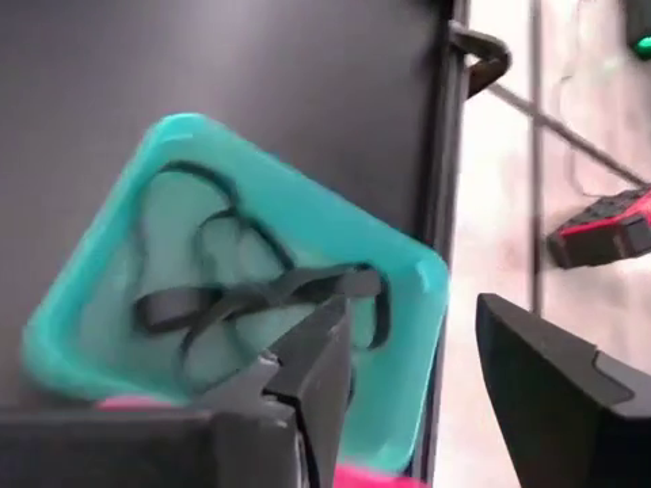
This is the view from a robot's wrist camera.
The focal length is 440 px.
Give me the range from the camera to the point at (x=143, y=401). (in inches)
7.0
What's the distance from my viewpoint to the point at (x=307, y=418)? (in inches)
2.6
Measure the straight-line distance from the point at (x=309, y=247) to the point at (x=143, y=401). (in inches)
5.6
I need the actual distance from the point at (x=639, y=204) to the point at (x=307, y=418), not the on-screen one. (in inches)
73.3
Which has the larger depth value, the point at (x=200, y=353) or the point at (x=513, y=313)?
point at (x=200, y=353)
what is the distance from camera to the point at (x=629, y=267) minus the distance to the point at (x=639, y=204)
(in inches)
18.4
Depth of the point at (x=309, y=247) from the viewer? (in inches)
11.5
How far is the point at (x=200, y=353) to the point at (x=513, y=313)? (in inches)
8.0
